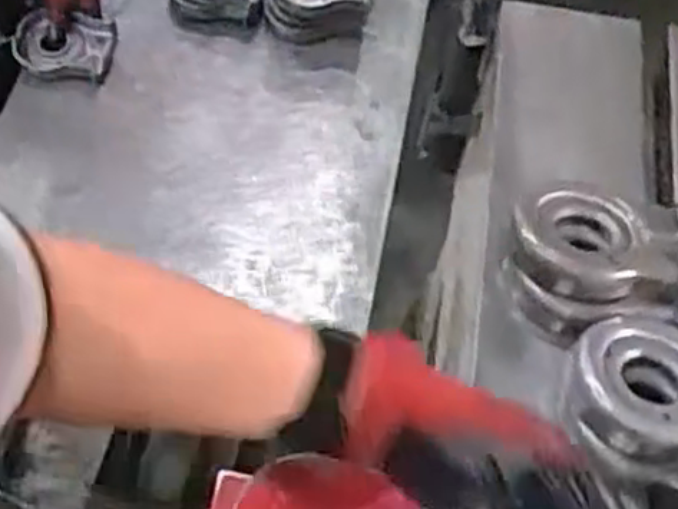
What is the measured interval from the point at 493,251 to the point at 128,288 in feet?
1.077

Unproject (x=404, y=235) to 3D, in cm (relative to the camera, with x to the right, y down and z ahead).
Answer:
(13.5, -3.8, 209.8)

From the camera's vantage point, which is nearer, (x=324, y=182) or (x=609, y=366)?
(x=609, y=366)

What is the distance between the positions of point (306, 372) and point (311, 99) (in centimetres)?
85.8

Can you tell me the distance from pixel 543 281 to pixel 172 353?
0.311 metres

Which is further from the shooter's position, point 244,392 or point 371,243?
point 371,243

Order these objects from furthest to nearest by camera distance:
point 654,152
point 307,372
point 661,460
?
point 654,152
point 661,460
point 307,372

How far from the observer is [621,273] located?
2.245 ft

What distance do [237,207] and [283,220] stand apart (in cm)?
5.9

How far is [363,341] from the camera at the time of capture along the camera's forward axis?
51.3 cm

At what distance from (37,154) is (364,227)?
1.465 feet

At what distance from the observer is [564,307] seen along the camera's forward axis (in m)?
0.703

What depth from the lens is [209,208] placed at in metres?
1.187

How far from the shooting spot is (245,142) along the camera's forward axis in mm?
1218

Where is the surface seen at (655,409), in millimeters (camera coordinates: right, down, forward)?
(197, 98, 638)

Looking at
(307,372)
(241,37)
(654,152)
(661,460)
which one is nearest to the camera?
(307,372)

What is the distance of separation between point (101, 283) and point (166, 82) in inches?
32.42

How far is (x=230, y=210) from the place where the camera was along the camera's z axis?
1.193 meters

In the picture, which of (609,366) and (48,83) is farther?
(48,83)

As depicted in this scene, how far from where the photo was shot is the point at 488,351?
70.3cm

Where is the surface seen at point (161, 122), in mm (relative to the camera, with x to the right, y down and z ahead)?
(-220, -163, 1206)

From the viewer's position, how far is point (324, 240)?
1186 mm

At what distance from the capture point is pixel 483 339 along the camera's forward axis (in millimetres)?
715
